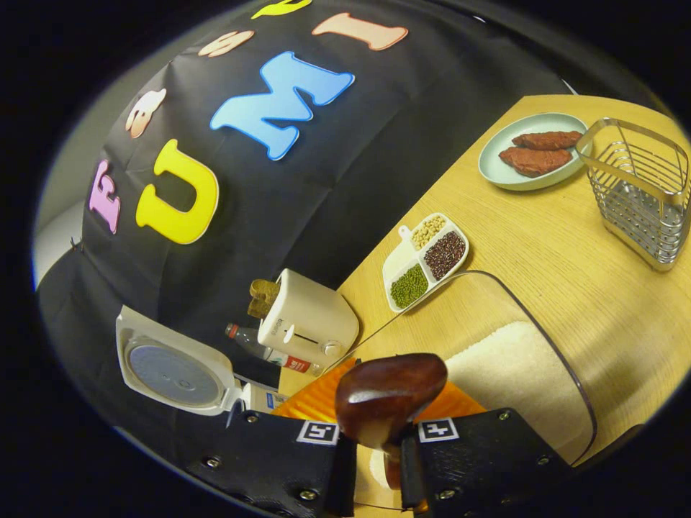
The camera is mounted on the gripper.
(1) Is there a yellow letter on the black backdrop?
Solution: Yes, there is a yellow letter U on it.
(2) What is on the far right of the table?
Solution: a metal basket
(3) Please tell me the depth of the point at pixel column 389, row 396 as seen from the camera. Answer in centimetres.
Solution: 5.5
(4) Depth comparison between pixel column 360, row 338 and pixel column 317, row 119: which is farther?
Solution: pixel column 317, row 119
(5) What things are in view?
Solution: toaster, bottle, divided tray of beans, plate of meat, metal basket, cutting board, colorful letters
